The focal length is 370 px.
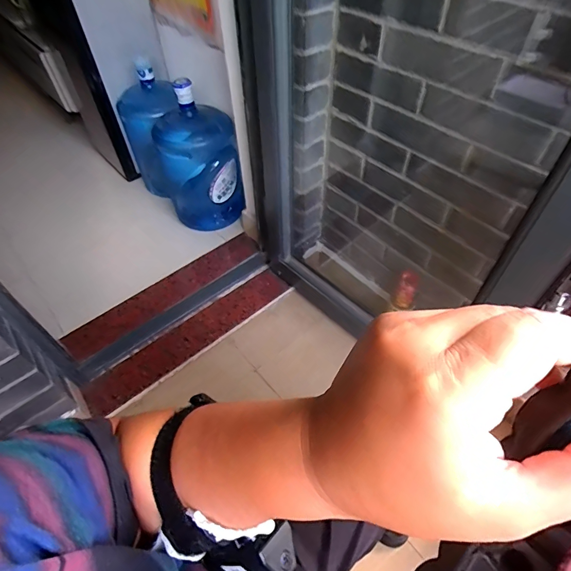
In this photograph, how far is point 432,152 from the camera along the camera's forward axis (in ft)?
3.865

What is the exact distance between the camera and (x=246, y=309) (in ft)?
4.015

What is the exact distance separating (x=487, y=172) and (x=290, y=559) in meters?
0.704

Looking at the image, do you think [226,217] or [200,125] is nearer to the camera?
[200,125]

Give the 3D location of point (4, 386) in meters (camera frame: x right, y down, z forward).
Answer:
(-0.559, 0.200, 0.741)

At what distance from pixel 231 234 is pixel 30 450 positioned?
127.0 cm

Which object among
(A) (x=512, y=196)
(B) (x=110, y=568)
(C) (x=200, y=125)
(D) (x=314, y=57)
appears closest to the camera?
(B) (x=110, y=568)

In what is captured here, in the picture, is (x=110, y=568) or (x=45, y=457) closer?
(x=110, y=568)

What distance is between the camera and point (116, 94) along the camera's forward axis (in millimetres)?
1444

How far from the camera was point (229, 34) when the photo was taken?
88.5cm

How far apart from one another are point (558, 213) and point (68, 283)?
1.489 metres

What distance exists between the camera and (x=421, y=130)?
1.174 metres

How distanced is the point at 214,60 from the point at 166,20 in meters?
0.312

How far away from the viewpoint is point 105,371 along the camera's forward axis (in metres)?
1.084

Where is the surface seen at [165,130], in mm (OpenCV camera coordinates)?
(-410, -530, 1278)

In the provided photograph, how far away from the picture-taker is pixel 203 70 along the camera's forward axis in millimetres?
1259

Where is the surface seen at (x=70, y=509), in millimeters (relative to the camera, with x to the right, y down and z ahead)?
(-116, 120, 200)

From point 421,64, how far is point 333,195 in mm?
629

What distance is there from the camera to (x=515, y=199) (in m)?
0.686

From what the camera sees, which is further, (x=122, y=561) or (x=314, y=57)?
(x=314, y=57)

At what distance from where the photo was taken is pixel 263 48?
2.449ft

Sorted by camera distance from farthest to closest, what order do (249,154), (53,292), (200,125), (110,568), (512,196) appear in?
(53,292) > (200,125) > (249,154) > (512,196) > (110,568)

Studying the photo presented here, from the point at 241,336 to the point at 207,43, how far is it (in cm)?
93.5
